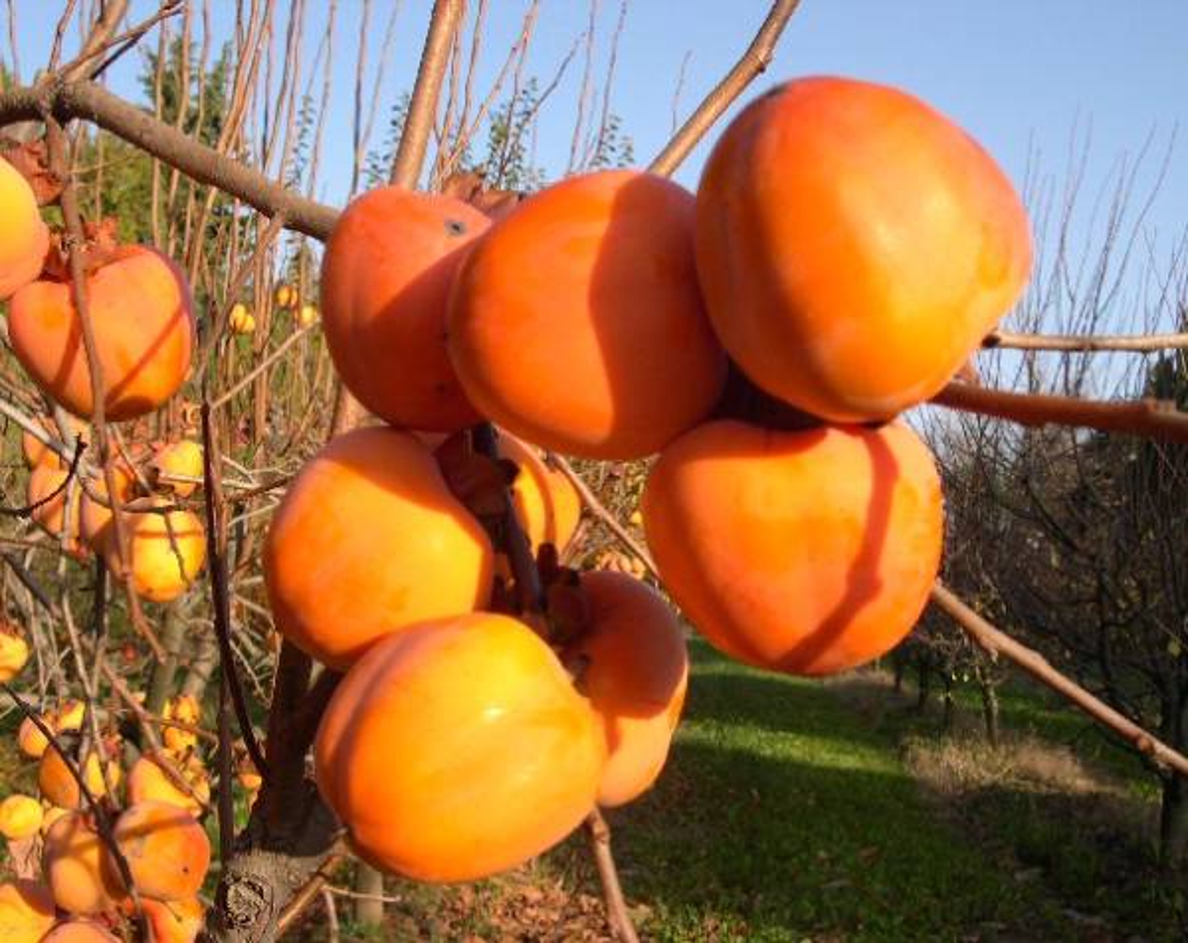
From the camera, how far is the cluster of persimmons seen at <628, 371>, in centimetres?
38.1 cm.
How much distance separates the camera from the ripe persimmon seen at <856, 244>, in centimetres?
35.0 cm.
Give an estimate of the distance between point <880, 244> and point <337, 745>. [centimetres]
16.4 cm.
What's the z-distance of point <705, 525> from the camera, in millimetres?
379 mm.
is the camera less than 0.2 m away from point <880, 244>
No.
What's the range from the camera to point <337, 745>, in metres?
0.389 m.
